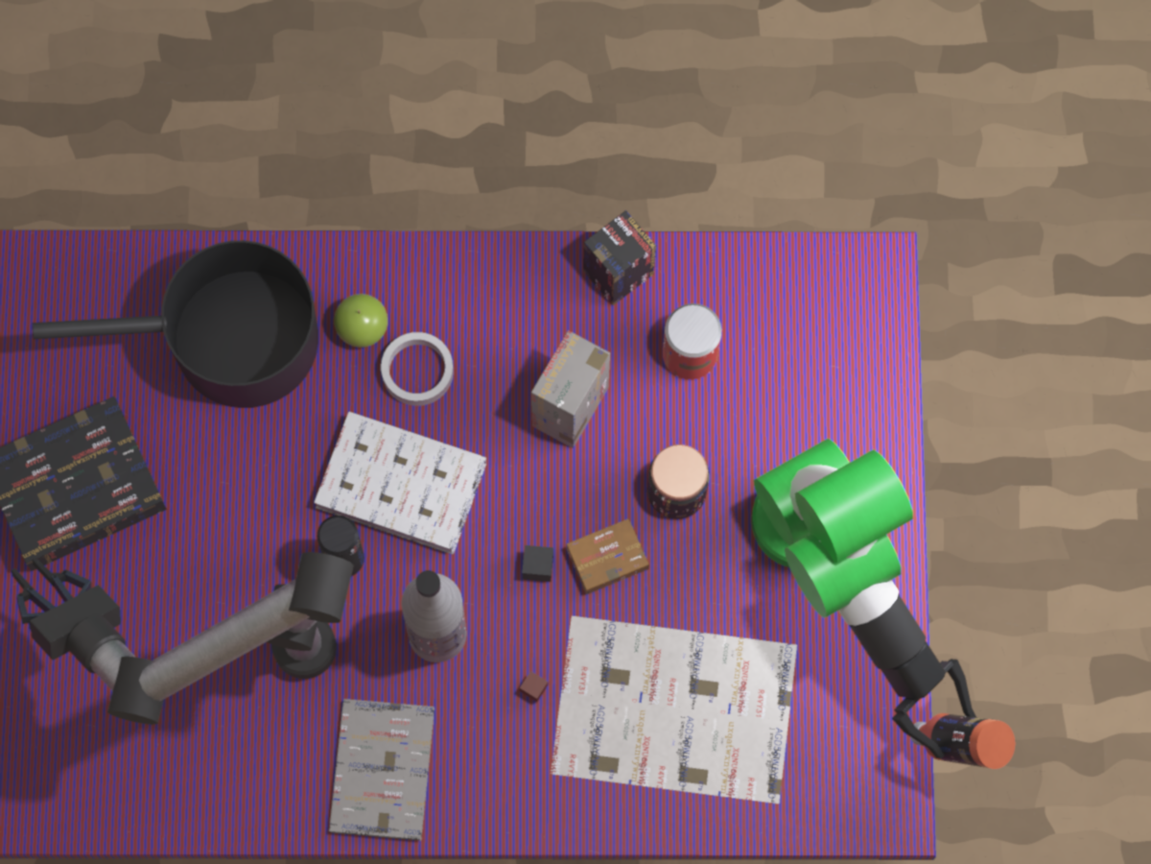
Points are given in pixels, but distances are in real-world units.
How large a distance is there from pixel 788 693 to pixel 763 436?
13.73 inches

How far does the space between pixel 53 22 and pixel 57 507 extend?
136.0 cm

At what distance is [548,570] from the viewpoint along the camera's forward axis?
3.990 m

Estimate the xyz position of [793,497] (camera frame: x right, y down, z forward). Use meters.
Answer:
(0.273, 0.082, 3.832)

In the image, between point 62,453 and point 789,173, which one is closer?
point 62,453

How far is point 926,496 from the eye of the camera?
4.885 m

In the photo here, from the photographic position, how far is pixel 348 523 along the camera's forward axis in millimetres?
3907

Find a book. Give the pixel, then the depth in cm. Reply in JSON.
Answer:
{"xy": [382, 769], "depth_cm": 394.4}

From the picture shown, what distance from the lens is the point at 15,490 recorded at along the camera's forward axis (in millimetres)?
4007

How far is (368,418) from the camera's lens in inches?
160.80

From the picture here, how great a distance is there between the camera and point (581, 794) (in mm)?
3949

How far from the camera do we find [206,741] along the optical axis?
3965 millimetres

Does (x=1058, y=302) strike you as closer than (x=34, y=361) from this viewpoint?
No

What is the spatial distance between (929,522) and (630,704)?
1041 millimetres

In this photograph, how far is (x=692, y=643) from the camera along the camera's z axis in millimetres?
4003

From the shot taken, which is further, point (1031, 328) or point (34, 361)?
point (1031, 328)

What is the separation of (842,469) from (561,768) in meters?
0.582

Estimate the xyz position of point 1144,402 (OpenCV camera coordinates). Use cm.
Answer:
(91.7, -4.7, 492.9)
